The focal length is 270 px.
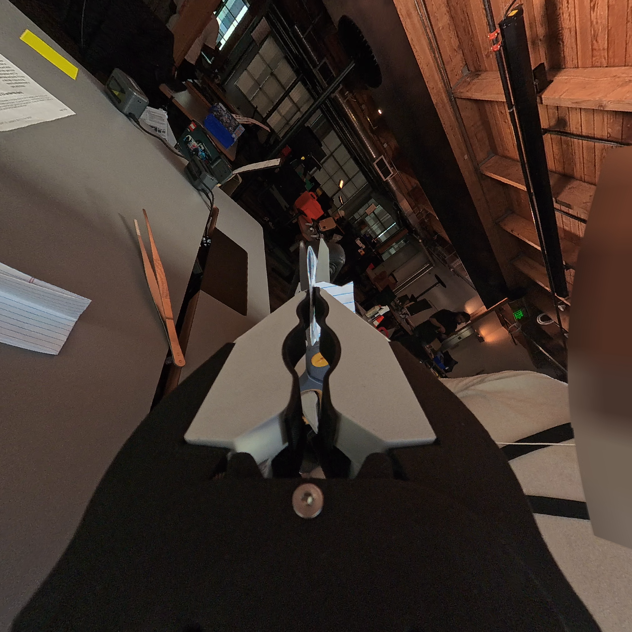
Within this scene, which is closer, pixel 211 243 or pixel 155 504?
pixel 155 504

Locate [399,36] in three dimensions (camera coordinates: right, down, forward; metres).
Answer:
(0.975, -3.284, 3.110)

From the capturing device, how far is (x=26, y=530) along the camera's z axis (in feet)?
0.526

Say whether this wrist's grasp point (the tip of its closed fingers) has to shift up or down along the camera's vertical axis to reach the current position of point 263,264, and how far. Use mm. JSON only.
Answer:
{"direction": "up", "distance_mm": 123}

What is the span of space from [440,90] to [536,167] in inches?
66.36

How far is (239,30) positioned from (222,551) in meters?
6.834

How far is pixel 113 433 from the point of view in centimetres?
22.4

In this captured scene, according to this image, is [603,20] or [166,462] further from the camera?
[603,20]

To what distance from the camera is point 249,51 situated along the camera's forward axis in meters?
4.772

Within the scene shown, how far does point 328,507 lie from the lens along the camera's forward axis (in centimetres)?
4.9

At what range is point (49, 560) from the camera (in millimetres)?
161

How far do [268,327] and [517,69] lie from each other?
137.00 inches

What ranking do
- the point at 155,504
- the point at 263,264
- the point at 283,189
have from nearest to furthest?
the point at 155,504
the point at 263,264
the point at 283,189

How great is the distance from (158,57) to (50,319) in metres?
3.292

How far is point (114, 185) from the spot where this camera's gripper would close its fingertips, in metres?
0.467

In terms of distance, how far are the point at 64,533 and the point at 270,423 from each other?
0.703 feet

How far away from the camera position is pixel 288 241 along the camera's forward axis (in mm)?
3467

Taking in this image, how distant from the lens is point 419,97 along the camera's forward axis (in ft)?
11.591

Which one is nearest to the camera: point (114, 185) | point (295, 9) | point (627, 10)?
point (114, 185)

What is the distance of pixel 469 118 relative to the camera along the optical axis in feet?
12.469

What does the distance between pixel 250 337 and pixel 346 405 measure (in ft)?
0.145

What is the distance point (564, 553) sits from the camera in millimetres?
233

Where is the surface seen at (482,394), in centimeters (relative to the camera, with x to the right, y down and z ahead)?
(24.7, 11.7, 39.3)

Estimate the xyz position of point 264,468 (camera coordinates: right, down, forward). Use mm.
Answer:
(-15, 45, 79)

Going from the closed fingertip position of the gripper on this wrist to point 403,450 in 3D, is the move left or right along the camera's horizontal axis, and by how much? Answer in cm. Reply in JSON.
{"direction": "right", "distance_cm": 2.1}

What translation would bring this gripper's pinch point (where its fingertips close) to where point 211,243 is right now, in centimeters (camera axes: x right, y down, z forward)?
(-22.1, -13.9, 40.9)
